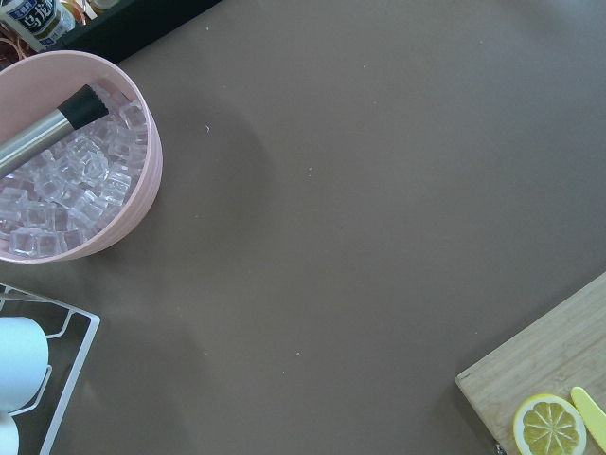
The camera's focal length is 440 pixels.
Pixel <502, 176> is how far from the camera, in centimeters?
The z-distance from the camera to pixel <502, 176> is 43.3 cm.

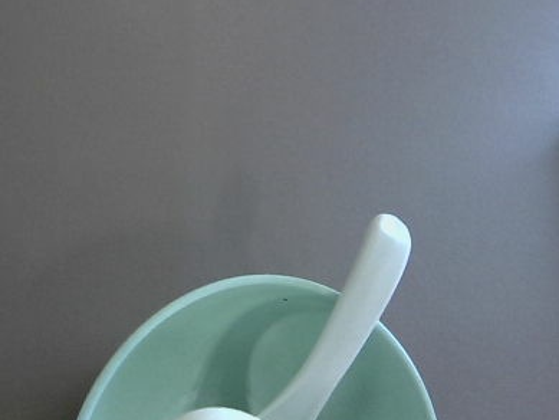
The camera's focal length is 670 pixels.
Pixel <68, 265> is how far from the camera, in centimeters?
The z-distance from the camera to pixel <68, 265> is 25.4 cm.

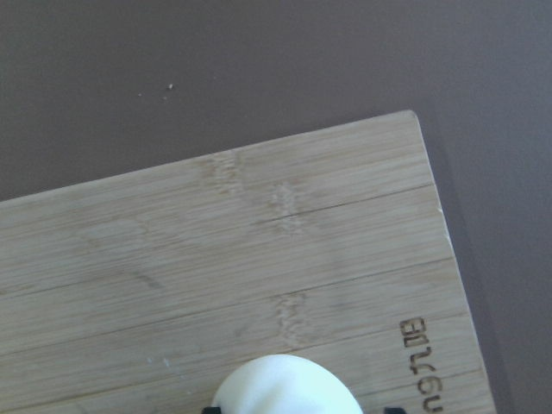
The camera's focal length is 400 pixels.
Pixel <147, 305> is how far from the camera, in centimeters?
The z-distance from the camera to pixel <147, 305> is 16.6 cm.

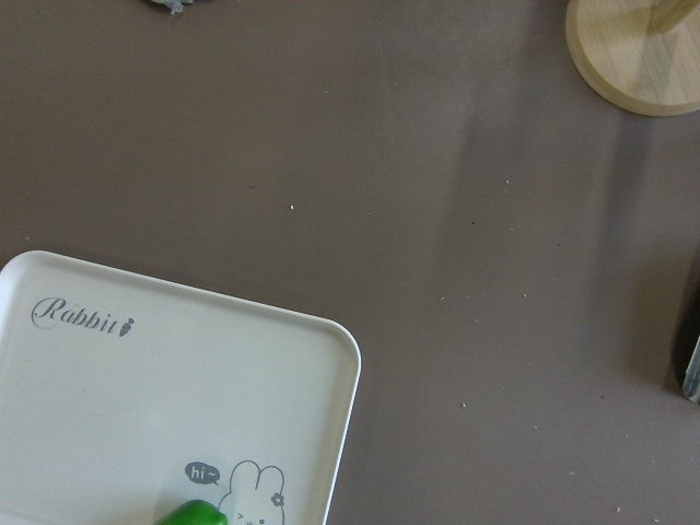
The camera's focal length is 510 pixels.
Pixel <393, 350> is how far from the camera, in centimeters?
The z-distance from the camera to pixel <393, 350> is 40.3 cm.

